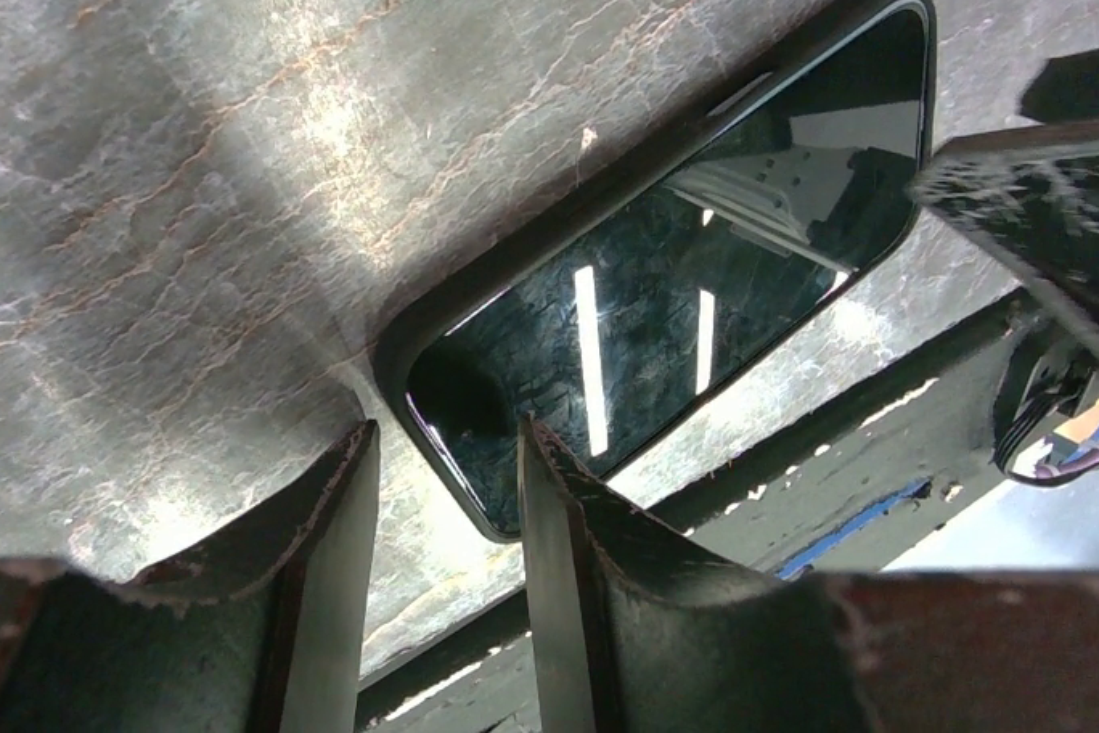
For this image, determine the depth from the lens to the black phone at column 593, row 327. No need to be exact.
16cm.
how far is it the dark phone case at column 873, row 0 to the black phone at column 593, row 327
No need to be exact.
9cm.
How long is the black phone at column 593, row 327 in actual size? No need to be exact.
15cm.
